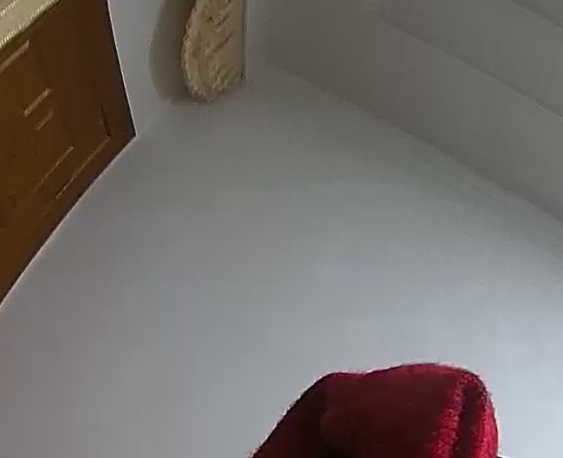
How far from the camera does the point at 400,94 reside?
223.2 cm

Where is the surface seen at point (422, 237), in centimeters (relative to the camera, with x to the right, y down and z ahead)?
(56.1, 3.1, 209.1)

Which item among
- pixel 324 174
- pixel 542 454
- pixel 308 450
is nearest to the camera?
pixel 308 450

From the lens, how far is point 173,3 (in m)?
2.112

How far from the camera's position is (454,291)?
1.978m

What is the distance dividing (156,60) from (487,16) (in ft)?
4.489

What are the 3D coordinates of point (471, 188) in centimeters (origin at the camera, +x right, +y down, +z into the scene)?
(82.5, -18.5, 224.1)

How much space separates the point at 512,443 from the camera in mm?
1676

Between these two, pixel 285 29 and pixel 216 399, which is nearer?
pixel 216 399

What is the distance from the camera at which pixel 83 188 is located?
2.164 meters

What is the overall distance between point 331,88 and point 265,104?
1.052ft

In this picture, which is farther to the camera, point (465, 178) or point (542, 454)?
point (465, 178)

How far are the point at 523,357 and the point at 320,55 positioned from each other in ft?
5.133

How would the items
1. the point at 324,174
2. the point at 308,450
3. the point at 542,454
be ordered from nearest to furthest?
the point at 308,450, the point at 542,454, the point at 324,174

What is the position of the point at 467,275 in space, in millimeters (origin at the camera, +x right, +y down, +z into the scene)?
(730, 181, 2018)

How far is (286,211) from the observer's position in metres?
2.123

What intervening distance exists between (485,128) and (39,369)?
76.98 inches

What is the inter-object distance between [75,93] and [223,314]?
997 millimetres

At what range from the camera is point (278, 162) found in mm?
2241

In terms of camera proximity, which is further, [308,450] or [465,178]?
[465,178]

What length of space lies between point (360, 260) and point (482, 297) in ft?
1.640

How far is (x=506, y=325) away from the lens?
191.5cm

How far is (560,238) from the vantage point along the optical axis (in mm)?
2141
